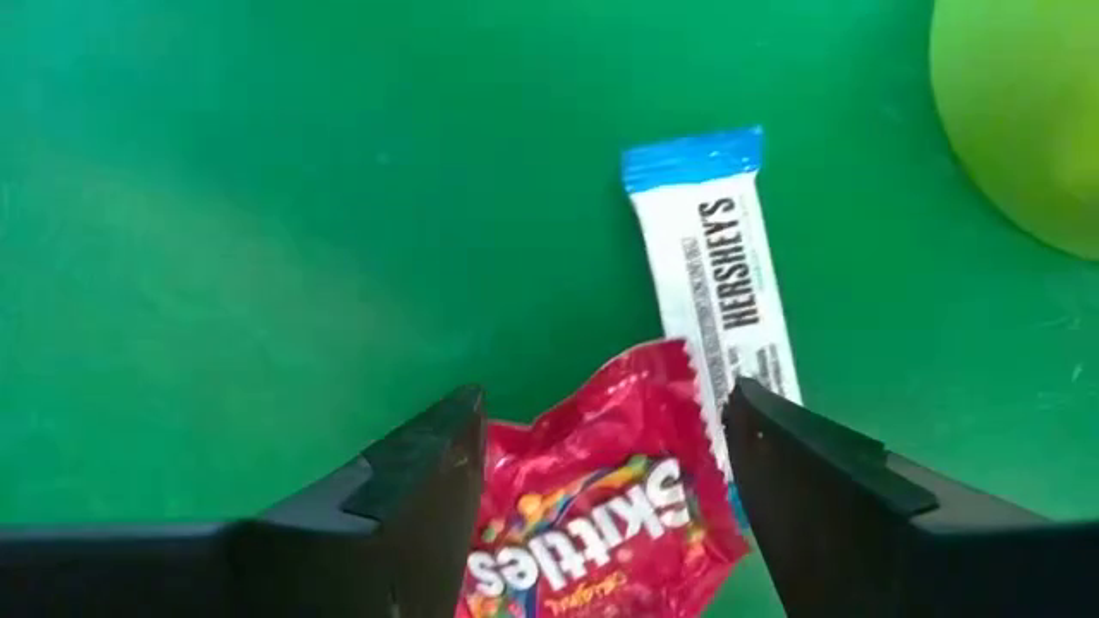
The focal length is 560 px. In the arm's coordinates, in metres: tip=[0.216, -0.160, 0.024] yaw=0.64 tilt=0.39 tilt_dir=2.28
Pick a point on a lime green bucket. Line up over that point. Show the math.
Lime green bucket: at (1026, 103)
Where the gripper would land: (606, 391)
Error right in the picture ≈ 0.089 m
Error up in the picture ≈ 0.063 m
Picture right, in the arm's axes = (cos(yaw), sin(yaw)) = (cos(0.64), sin(0.64)) = (0.802, 0.597)
Picture up, in the arm's axes = (-sin(yaw), cos(yaw)) = (-0.597, 0.802)
Move = error right × picture right + error up × picture up = 0.089 × (0.802, 0.597) + 0.063 × (-0.597, 0.802) = (0.034, 0.104) m
New position = tip + move = (0.216, -0.160) + (0.034, 0.104) = (0.250, -0.056) m
Distance to move = √(0.034² + 0.104²) = 0.109 m
Already lined up (within 0.02 m)? 0.109 ≥ 0.02, so no
